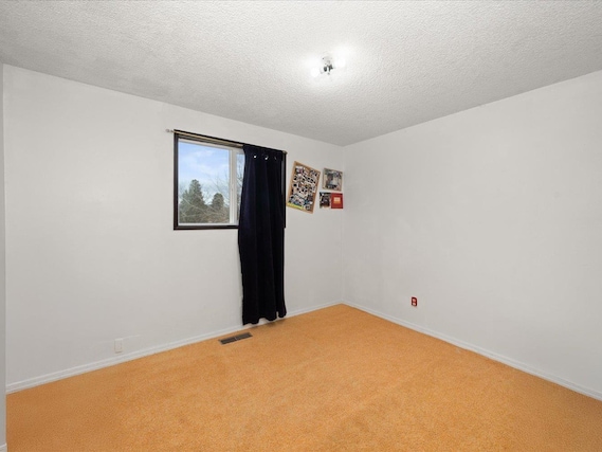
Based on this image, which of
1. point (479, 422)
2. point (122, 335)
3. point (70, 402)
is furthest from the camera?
point (122, 335)

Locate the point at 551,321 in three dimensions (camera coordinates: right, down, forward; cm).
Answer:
(200, 76, 206)

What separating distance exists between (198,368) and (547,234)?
3.08 m

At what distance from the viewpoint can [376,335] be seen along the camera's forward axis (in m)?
2.95

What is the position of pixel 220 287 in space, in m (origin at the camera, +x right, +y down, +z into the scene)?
(-0.86, 0.67, 3.02)

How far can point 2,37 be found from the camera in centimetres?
174

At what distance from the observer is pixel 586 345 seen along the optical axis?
1894 mm

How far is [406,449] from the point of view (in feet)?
4.82

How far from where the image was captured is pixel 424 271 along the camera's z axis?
9.75 feet

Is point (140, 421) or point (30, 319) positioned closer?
point (140, 421)

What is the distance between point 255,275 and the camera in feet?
10.1

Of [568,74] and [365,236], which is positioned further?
[365,236]

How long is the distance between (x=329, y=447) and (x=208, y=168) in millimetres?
2677

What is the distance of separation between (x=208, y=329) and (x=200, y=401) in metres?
1.07

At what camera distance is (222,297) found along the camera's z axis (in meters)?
3.04

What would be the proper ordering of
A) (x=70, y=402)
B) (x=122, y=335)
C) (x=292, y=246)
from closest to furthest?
(x=70, y=402) < (x=122, y=335) < (x=292, y=246)

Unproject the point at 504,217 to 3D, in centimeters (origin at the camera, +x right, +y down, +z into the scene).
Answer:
(182, -8, 233)

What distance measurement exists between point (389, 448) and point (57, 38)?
10.1 feet

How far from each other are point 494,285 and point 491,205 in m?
0.73

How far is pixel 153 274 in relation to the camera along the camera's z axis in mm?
2646

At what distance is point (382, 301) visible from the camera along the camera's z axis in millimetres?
3460

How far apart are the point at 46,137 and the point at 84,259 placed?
38.7 inches
